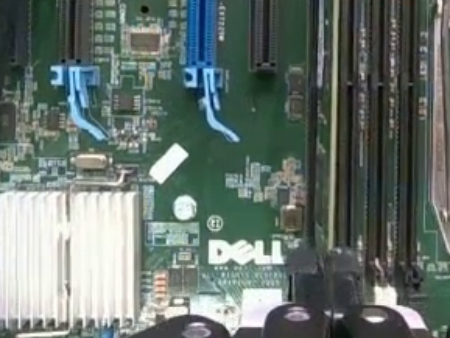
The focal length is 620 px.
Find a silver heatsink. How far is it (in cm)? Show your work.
Pixel: (67, 259)
Opposite edges: (66, 192), (66, 324)
Apparent span = 324 - 192 = 132 px
Physical span ~ 4.2 cm
Depth = focal length * physical span / apparent span = 620 * 4.2 / 132 = 19.7 cm
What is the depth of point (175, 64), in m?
0.203
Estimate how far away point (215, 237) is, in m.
0.204
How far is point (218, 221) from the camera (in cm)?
20.4
